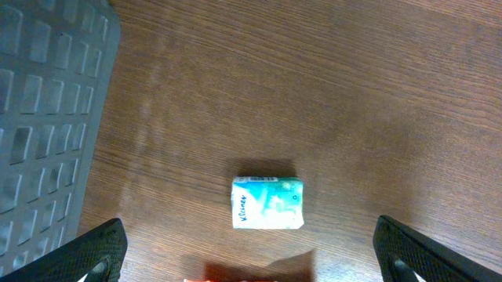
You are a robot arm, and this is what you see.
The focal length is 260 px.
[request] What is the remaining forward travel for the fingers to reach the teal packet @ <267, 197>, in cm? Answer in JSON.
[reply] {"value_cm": 14.2}
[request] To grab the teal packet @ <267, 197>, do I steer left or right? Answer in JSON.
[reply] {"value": "right"}
